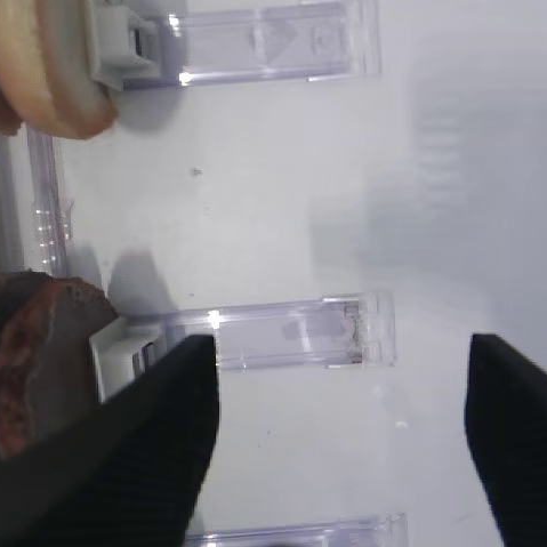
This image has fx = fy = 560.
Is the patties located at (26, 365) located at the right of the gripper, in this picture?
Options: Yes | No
No
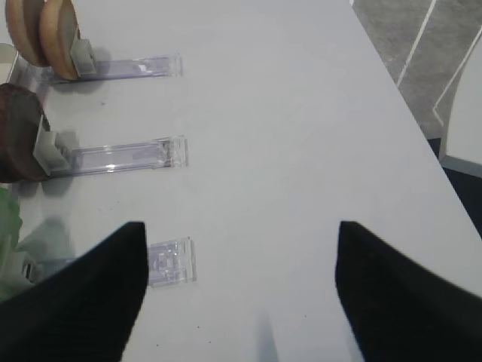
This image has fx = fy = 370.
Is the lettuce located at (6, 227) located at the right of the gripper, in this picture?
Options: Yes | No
No
